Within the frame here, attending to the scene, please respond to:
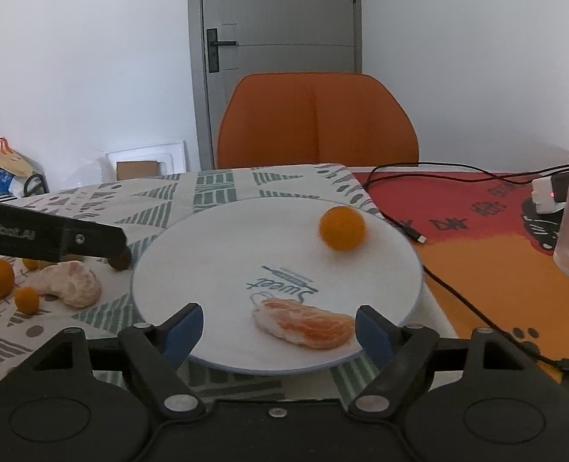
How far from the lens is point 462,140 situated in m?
0.87

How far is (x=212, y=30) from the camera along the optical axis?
1.37m

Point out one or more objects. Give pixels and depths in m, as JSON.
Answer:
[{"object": "red-orange mat", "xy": [486, 258], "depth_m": 0.290}, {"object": "orange chair", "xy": [316, 123], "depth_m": 0.764}, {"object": "chicken leg", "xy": [70, 284], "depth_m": 0.236}, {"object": "white plate", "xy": [199, 258], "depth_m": 0.265}, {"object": "small orange fruit", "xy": [342, 227], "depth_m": 0.258}]

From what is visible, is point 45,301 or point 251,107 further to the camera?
point 251,107

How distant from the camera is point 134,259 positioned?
0.949 ft

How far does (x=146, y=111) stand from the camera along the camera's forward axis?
4.966 ft

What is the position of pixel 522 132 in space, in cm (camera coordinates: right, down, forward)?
(57.6, -23.7, 60.8)

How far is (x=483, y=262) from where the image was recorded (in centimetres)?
28.5

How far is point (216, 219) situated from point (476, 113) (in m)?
0.85

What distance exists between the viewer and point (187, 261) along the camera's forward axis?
0.26 metres

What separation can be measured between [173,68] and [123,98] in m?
0.31

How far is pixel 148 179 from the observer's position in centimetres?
49.9

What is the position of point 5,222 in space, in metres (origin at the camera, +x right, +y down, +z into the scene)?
(-0.108, -0.003, 0.092)

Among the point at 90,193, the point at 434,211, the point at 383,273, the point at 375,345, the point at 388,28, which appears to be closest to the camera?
the point at 375,345

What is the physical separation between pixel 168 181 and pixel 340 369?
0.41 m

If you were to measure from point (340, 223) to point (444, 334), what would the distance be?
11.8 centimetres

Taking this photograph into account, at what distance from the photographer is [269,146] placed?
71.8cm

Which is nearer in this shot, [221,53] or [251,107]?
[251,107]
